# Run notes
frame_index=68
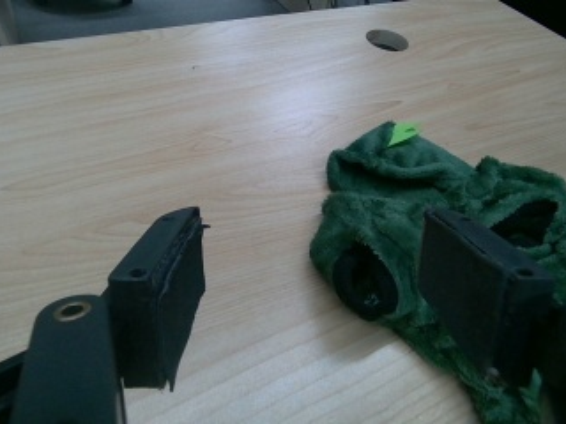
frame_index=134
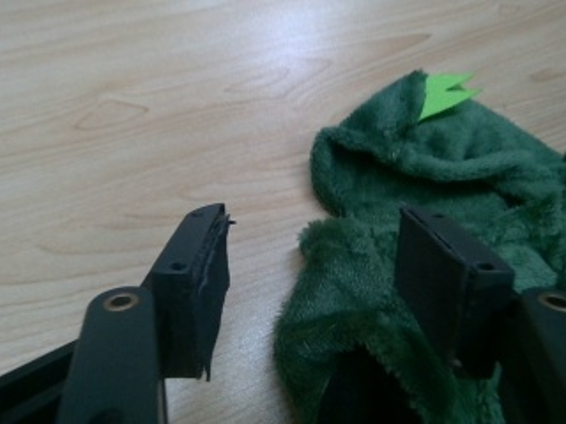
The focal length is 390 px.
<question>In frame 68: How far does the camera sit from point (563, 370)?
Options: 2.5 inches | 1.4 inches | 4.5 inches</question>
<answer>2.5 inches</answer>
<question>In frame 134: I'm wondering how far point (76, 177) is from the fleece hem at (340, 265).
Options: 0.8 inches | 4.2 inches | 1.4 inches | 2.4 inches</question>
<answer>4.2 inches</answer>
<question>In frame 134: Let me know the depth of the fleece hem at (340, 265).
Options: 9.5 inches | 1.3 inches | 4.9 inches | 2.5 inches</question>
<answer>4.9 inches</answer>
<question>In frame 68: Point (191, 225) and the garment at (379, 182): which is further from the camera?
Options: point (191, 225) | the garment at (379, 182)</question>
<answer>the garment at (379, 182)</answer>
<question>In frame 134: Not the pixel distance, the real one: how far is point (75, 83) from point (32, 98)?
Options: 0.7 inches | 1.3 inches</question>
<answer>0.7 inches</answer>
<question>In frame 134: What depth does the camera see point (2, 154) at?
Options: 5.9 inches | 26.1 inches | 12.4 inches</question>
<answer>5.9 inches</answer>
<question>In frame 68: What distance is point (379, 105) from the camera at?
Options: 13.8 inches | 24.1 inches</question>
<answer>13.8 inches</answer>
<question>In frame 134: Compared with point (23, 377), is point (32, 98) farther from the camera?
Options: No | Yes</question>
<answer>Yes</answer>
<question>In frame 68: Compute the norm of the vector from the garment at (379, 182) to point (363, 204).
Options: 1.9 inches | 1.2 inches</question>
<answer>1.9 inches</answer>
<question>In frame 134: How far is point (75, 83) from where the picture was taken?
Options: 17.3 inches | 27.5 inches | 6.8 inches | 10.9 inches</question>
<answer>6.8 inches</answer>
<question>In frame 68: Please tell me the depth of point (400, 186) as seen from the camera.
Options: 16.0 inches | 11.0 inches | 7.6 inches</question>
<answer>11.0 inches</answer>
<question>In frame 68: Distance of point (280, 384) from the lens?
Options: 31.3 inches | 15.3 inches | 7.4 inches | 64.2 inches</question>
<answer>7.4 inches</answer>
